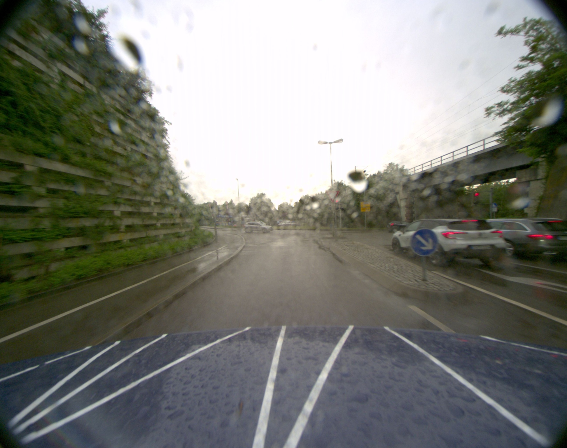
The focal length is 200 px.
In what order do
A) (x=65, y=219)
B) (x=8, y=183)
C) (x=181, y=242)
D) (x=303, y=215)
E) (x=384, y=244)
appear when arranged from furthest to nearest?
(x=303, y=215)
(x=384, y=244)
(x=181, y=242)
(x=65, y=219)
(x=8, y=183)

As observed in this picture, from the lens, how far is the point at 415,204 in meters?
34.2

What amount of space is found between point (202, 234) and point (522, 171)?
31.6m

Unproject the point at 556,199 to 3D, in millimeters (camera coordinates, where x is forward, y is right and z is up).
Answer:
(10658, 14556, 1432)

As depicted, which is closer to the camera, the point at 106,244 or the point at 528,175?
the point at 106,244

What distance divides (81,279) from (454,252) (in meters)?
10.3

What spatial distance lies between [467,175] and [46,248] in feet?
112

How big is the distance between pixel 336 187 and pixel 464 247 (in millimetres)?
37669

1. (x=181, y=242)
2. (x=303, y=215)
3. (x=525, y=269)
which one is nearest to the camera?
(x=525, y=269)

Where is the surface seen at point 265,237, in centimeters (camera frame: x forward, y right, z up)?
(2033, -199, -114)

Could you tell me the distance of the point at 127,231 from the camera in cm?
869

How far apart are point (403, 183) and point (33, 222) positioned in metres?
42.2

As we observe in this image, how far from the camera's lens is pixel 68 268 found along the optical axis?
571 centimetres

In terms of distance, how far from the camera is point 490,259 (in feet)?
18.2

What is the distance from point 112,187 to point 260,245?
8.78m

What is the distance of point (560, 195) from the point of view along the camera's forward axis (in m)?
10.4

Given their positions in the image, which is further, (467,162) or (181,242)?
(467,162)

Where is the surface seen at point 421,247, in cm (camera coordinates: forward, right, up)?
(416, 286, -43)

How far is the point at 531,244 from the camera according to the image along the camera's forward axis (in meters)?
6.54

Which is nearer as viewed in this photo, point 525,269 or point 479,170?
point 525,269

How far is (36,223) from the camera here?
5260mm

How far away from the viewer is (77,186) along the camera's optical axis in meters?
6.62

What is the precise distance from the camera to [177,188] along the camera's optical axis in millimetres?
14573
